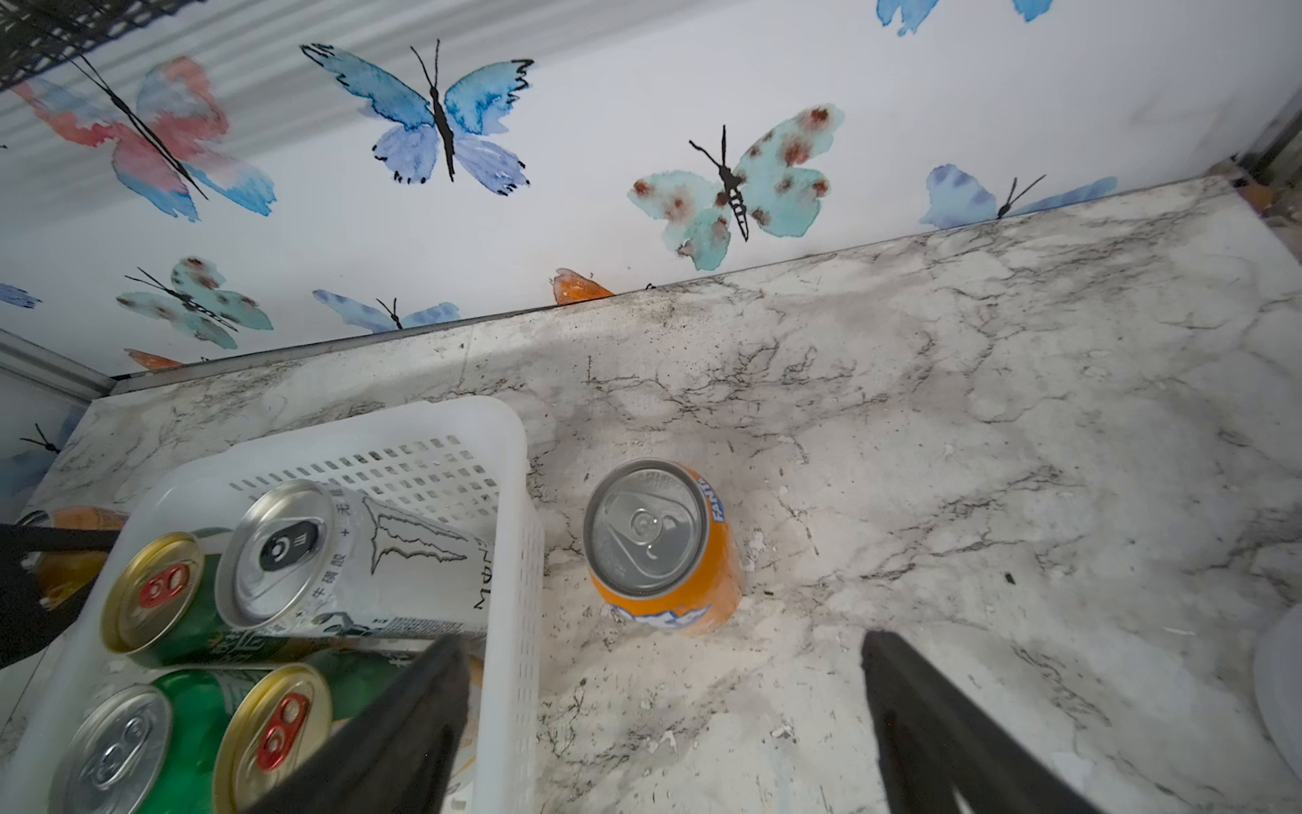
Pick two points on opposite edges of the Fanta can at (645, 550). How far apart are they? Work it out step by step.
Actual span ≈ 5.8 cm
Edge pixels: (588, 563), (728, 533)
Span in pixels = √((728 − 588)² + (563 − 533)²) = 143 px
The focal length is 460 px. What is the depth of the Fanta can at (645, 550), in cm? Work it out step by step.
Depth = focal length × actual span ÷ span in pixels = 460 × 5.8 ÷ 143 = 18.7 cm
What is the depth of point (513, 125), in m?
0.312
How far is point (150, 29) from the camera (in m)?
0.274
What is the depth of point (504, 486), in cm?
22.2
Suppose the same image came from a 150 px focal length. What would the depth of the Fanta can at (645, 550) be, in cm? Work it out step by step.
Depth = focal length × actual span ÷ span in pixels = 150 × 5.8 ÷ 143 = 6.1 cm
